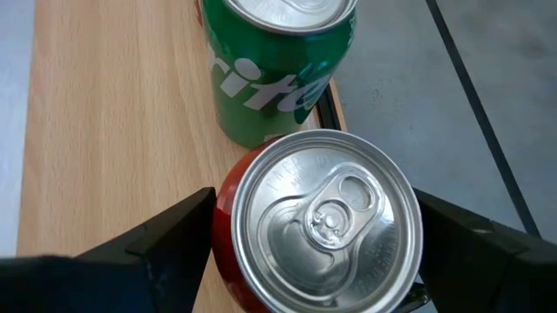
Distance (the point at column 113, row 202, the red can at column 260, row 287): 15.7 cm
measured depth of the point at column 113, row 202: 18.8 cm
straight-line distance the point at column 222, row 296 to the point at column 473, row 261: 15.8 cm
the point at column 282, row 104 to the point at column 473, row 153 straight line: 137.4 cm
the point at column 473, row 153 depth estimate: 121.4 cm
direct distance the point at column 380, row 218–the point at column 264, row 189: 3.5 cm
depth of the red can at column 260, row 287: 7.1 cm
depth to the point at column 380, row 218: 8.1 cm
